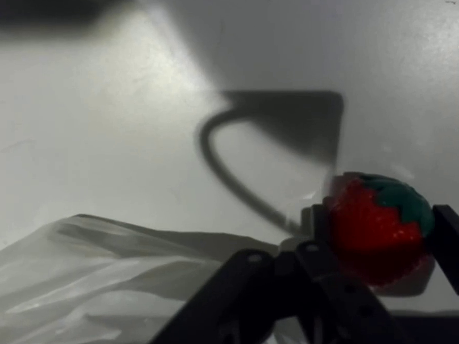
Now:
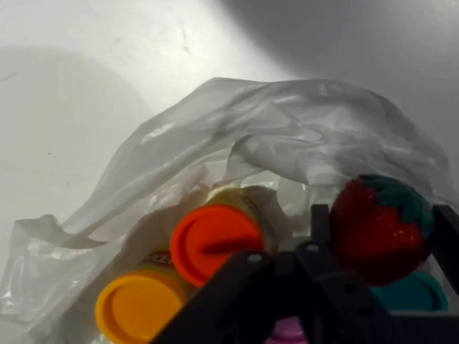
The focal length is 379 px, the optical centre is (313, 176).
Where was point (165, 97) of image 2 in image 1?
[4, 231]
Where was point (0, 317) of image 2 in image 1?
out of view
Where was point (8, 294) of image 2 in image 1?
out of view
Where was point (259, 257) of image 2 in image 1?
on the gripper
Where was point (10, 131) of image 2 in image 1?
out of view
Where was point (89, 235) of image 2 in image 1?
out of view
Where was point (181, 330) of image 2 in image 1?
on the gripper
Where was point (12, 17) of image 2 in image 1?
out of view
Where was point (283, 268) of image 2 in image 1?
on the gripper
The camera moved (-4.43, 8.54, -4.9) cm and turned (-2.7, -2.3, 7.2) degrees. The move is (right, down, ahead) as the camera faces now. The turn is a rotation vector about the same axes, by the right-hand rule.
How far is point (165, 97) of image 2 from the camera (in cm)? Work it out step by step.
In image 1: (4, 231)
Lens distortion: small
Without the rotation = (4, 231) rotated by (2.7, 2.3, -7.2) degrees = (39, 247)
Disparity in y = 247 − 97 = 150 px
Pixels from centre = 247 − 176 = 71 px
Depth = (focal length × move down − pixels from centre × move ahead) / disparity = (379 × 8.54 − 71 × (-4.9)) / 150 = (3236.66 − (-347.9)) / 150 = 3584.56 / 150 = 23.9 cm
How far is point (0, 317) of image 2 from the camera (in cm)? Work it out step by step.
In image 1: out of view, so can't triangulate
Estimated depth ≈ 19.0 cm
